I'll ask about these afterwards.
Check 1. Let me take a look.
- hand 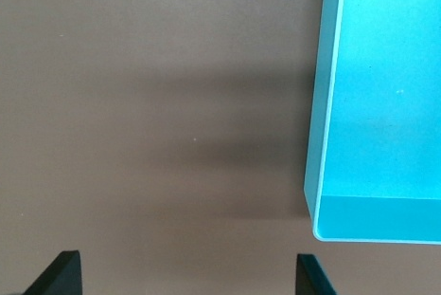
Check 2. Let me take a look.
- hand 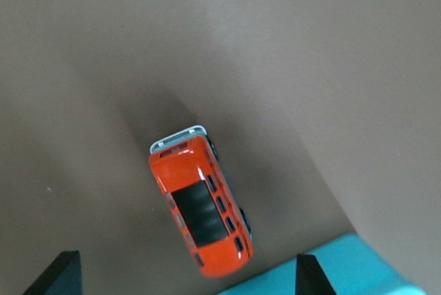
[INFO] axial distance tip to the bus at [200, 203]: 111mm
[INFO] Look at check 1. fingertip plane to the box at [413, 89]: 319mm
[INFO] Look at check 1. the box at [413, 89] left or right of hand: Right
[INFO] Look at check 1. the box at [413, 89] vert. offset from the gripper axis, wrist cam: Up: 75mm
